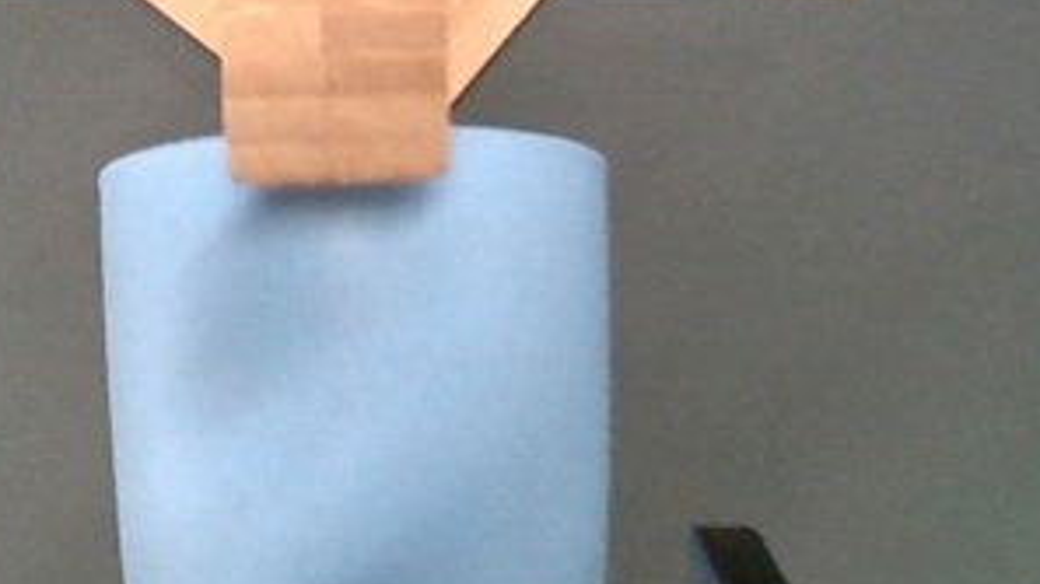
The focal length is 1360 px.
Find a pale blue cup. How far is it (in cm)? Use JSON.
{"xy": [355, 372], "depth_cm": 17.0}
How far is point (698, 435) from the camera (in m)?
0.524
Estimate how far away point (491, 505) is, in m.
0.173
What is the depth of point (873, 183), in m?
0.503
